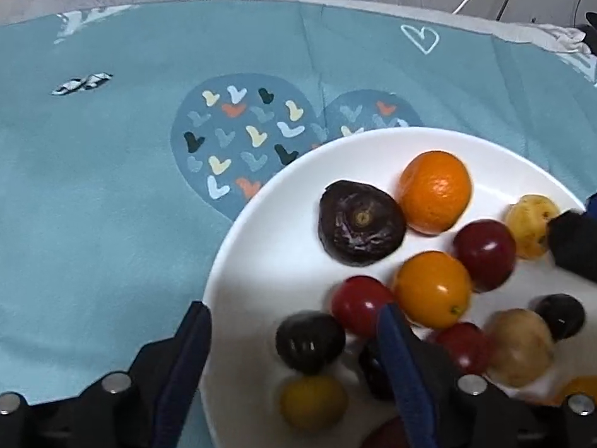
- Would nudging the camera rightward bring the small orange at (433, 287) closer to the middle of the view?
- yes
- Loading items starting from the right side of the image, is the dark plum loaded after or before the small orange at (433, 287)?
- after
